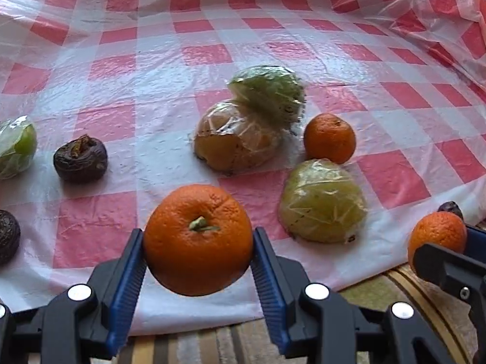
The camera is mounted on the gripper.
the orange @ x=196, y=243 real width (millimeters): 41
the red-checked cloth z distance from camera (millimeters): 404
the orange @ x=196, y=243 camera range (millimeters): 97
